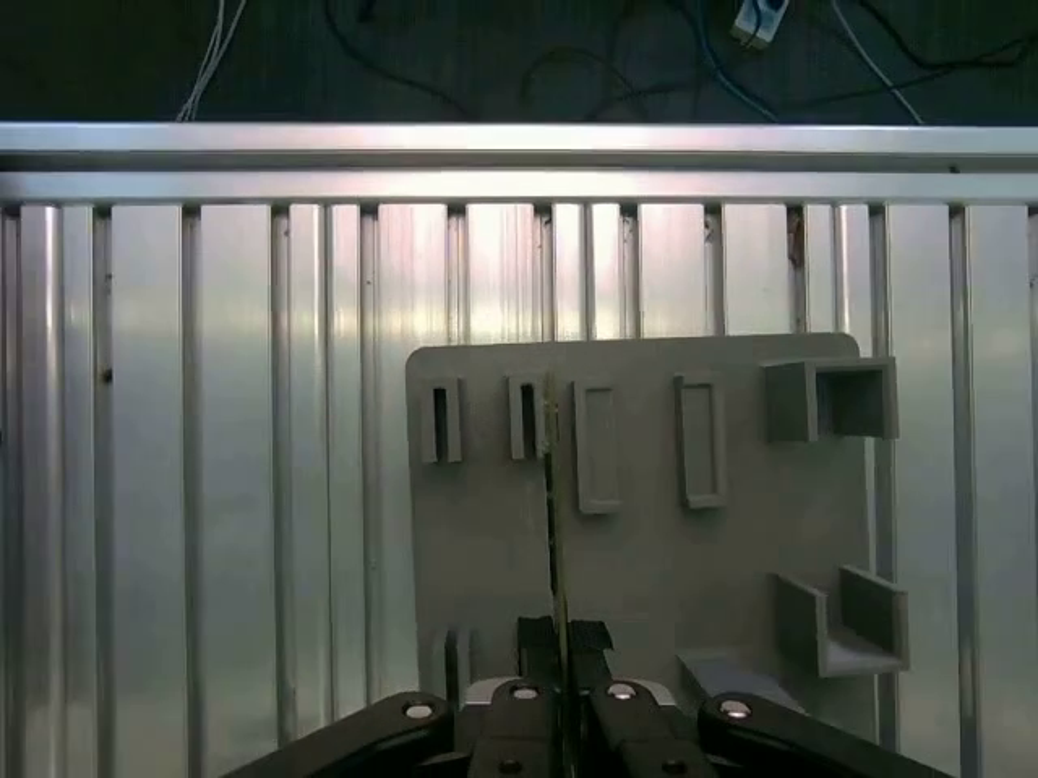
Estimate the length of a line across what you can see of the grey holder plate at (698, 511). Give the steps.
True span ≈ 20.4 cm
Edge pixels: (414, 547), (866, 531)
Span in pixels = √((866 - 414)² + (547 - 531)²) = 452 px
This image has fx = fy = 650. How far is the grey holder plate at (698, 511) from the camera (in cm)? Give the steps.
Depth = focal length × true span / span in pixels = 650 × 20.4 / 452 = 29.3 cm
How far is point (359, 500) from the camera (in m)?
0.29
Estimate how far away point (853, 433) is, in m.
0.28
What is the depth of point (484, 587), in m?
0.28
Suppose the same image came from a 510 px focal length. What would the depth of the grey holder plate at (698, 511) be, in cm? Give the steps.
Depth = focal length × true span / span in pixels = 510 × 20.4 / 452 = 23.0 cm
